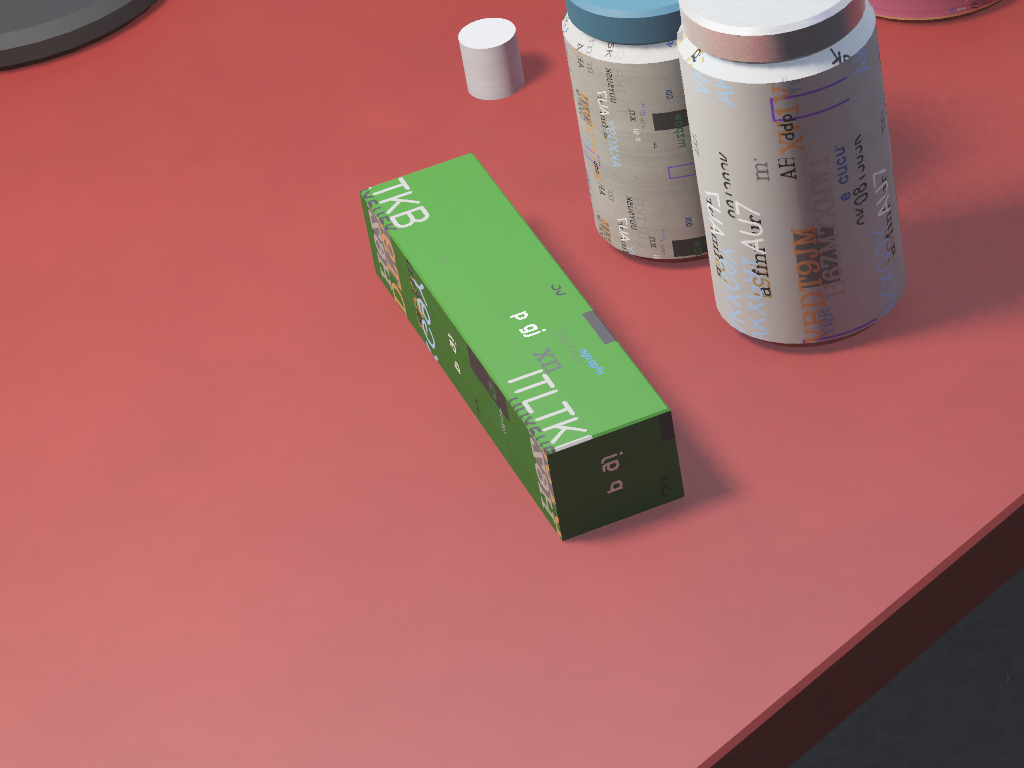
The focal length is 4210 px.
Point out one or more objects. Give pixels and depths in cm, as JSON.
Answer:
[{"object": "cylinder", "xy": [491, 58], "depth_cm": 171.0}]

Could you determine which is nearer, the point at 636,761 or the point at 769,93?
the point at 636,761

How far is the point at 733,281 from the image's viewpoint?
1541 millimetres

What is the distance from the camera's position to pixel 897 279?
155.1 centimetres

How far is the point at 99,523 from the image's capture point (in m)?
1.529

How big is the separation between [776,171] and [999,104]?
0.637 feet

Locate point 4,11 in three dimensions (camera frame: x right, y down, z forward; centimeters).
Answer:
(-21.8, -16.0, 180.5)

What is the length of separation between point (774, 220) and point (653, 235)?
3.64 inches

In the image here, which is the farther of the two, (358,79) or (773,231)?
(358,79)

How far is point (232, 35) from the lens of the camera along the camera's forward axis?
70.68 inches

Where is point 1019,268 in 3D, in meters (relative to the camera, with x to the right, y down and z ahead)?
(0.189, -0.043, 1.570)

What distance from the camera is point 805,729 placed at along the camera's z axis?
140.7cm

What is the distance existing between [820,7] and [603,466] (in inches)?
7.00

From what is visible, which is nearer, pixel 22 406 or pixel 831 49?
pixel 831 49

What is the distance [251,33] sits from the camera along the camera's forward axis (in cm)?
179.4

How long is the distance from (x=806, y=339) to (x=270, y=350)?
0.209 m

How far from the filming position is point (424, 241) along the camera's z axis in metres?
1.573

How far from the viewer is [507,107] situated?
1715mm
